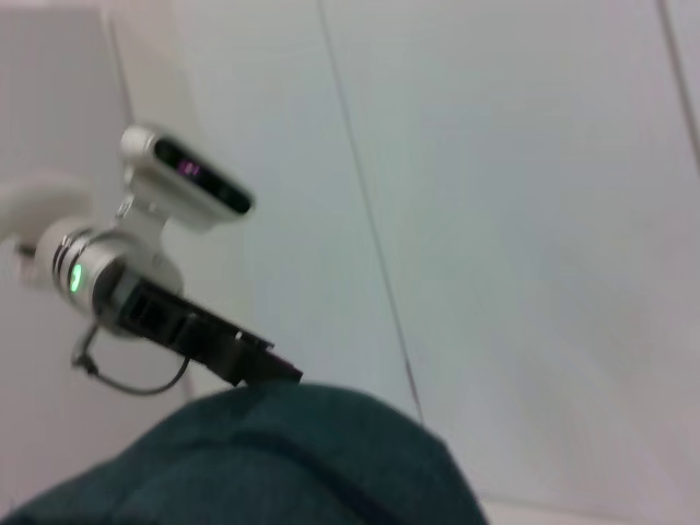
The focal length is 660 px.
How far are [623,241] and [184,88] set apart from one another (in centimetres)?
88.5

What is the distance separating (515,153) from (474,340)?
19.8 centimetres

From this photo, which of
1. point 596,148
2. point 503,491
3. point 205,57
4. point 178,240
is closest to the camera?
point 596,148

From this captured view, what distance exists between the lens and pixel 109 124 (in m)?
1.441

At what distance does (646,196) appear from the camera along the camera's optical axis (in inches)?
19.88

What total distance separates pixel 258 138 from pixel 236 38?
15.1 cm

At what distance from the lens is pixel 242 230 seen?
1072 millimetres

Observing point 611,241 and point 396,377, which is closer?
point 611,241

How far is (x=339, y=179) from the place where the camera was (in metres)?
0.826

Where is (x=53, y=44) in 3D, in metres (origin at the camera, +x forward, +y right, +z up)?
(1.409, -0.642, 0.466)

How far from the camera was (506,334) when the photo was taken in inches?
25.26

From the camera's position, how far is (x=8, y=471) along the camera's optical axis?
49.30 inches

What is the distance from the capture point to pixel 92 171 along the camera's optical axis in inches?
55.46

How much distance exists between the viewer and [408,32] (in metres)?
0.682

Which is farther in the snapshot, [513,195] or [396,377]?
[396,377]

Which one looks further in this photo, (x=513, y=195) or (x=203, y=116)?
(x=203, y=116)

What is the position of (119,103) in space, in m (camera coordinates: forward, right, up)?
(1.457, -0.519, 0.354)

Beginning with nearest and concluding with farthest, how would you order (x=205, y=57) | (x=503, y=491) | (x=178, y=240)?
(x=503, y=491)
(x=205, y=57)
(x=178, y=240)

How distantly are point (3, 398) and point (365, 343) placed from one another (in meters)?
0.820

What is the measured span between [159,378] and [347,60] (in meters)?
0.891

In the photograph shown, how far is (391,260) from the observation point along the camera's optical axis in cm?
76.9

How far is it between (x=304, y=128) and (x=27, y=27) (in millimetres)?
866

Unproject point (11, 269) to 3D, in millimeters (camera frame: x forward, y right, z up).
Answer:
(1309, -677, -9)
